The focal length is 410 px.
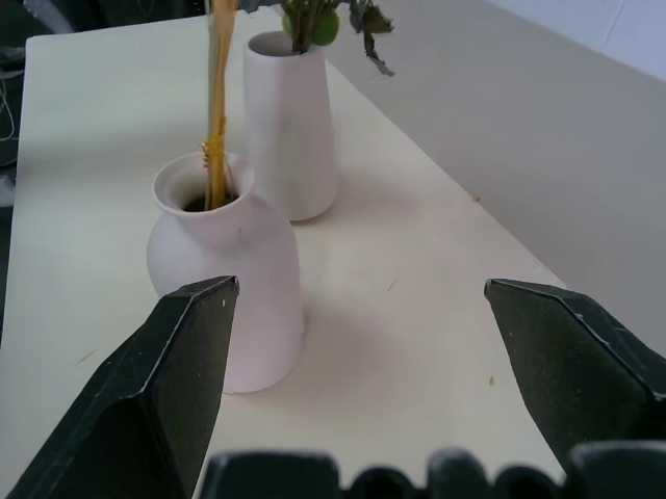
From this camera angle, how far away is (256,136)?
31.5 cm

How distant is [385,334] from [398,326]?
0.038ft

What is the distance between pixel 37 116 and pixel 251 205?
1.480 ft

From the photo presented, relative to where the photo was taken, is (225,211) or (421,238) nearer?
(225,211)

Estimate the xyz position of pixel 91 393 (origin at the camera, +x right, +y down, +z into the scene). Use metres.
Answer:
(-0.034, 0.021, 0.058)

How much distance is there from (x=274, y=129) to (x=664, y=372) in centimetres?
28.1

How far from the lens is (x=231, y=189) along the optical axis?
0.660 ft

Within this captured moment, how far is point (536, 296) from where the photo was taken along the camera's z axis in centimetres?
8.1

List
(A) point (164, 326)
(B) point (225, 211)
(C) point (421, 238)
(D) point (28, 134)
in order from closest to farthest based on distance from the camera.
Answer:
(A) point (164, 326) → (B) point (225, 211) → (C) point (421, 238) → (D) point (28, 134)

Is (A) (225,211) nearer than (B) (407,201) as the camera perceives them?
Yes

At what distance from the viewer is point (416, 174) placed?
16.73 inches

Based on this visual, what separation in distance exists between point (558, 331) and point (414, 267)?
0.867 ft

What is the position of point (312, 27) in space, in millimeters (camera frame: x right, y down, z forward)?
(-9, -147, 270)

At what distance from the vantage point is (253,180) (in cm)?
19.5

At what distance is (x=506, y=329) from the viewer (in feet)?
0.308

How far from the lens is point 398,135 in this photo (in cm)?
47.1

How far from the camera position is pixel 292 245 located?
8.62 inches

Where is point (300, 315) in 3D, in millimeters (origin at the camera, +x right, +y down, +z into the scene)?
(-16, 40, 250)

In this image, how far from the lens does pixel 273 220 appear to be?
0.205m

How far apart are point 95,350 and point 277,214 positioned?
0.172 m

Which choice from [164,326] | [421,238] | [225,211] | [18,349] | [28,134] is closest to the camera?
[164,326]

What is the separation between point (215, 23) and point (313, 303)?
198mm

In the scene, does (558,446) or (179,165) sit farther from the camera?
(179,165)
